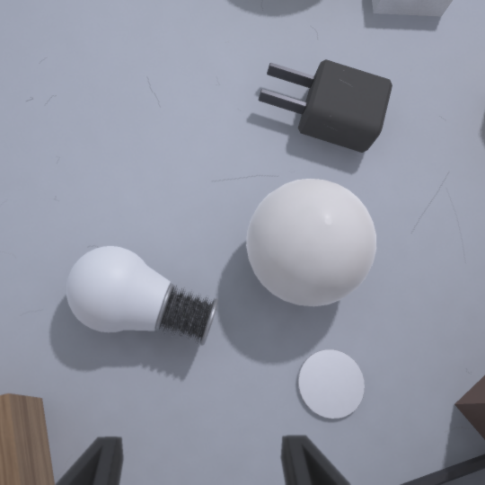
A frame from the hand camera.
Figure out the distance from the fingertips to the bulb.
Around 6.9 cm.
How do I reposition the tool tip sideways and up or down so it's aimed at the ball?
Right by 3.3 cm, then up by 1.5 cm.
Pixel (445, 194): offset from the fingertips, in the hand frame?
Right by 9.7 cm, then up by 1.0 cm, then forward by 12.3 cm.
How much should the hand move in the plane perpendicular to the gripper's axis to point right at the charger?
Right by 5.1 cm, then up by 4.5 cm.
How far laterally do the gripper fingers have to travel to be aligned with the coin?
Right by 4.5 cm.
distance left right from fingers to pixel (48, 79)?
Left by 6.1 cm.
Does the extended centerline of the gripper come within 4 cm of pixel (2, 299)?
No.
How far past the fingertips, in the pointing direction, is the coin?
Around 6.9 cm.
